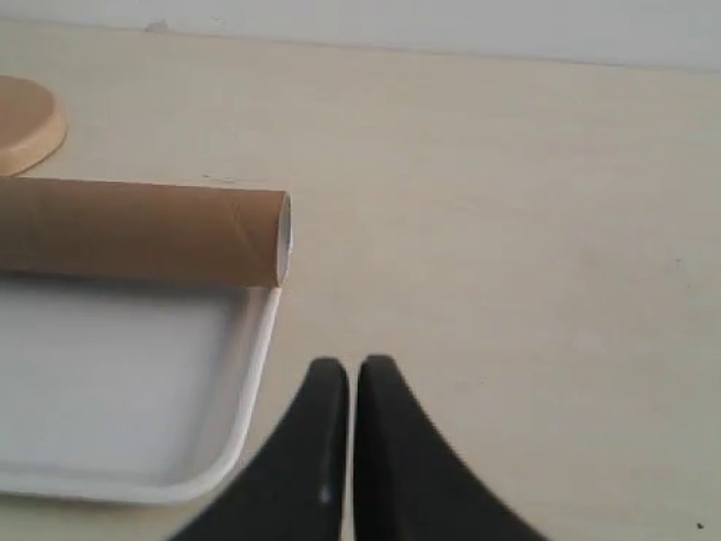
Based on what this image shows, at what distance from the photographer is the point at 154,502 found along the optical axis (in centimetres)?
29.1

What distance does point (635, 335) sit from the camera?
38.3 centimetres

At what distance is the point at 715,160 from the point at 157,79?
1.440ft

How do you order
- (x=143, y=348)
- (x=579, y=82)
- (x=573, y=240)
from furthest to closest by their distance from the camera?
(x=579, y=82)
(x=573, y=240)
(x=143, y=348)

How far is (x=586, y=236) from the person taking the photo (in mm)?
447

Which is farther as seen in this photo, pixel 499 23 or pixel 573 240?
pixel 499 23

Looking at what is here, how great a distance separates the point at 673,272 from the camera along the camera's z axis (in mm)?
425

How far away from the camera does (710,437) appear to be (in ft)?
1.101

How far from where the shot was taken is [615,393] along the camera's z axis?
0.352m

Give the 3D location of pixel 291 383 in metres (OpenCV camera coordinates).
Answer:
(-0.033, 0.053, 0.346)

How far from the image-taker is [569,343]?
0.375 m

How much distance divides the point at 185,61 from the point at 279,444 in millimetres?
578

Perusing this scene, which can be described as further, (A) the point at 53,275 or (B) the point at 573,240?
(B) the point at 573,240

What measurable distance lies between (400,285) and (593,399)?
0.382ft

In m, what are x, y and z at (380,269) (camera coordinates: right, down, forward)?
(0.011, 0.000, 0.413)

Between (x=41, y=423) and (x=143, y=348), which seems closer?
(x=41, y=423)

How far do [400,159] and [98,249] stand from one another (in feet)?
0.752

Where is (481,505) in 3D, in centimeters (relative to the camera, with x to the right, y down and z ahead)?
(1.3, 2.4, 7.7)

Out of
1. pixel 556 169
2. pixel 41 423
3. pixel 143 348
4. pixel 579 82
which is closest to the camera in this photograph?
pixel 41 423

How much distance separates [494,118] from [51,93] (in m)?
0.332

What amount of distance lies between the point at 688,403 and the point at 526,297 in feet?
0.311

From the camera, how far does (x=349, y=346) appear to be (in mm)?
365

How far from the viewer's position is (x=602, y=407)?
345 millimetres
